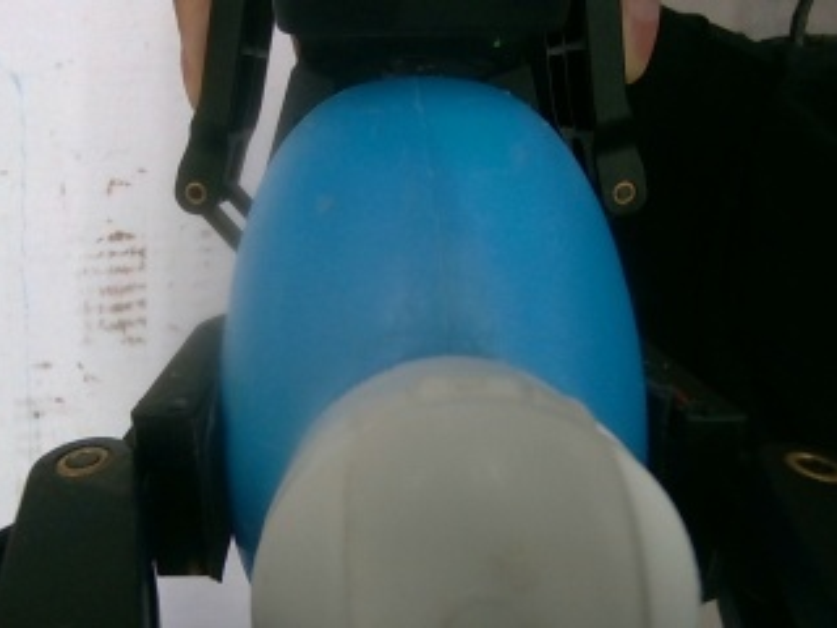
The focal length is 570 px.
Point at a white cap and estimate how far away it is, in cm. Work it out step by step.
Pixel: (469, 514)
Endpoints: (278, 493), (663, 493)
Span in the image = 663 − 278 = 385 px
Physical span ≈ 3.4 cm
Depth = focal length × physical span ÷ span in the image = 570 × 3.4 ÷ 385 = 5.0 cm
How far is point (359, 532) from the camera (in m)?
0.048
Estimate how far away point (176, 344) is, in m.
0.361
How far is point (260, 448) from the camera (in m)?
0.066
